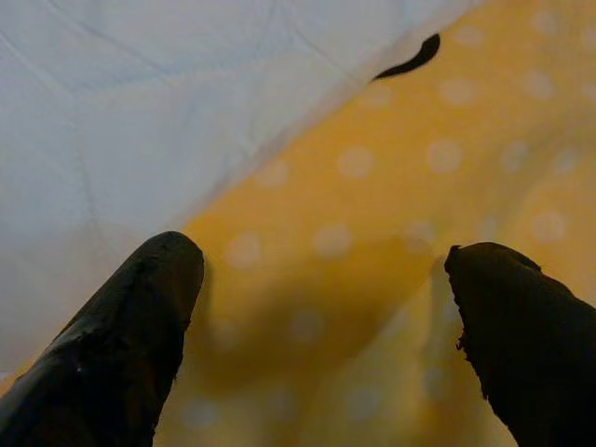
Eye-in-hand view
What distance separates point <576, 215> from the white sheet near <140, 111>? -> 15.2 centimetres.
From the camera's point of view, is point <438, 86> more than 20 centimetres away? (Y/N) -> N.
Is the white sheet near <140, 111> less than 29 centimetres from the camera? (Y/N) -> Y.
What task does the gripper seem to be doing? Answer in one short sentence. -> It seems to be handling or getting ready to grasp a polka-dot cloth.
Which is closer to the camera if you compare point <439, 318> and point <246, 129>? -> Point <439, 318>.
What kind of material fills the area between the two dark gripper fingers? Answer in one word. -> Fabric
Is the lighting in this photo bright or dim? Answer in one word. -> Dim
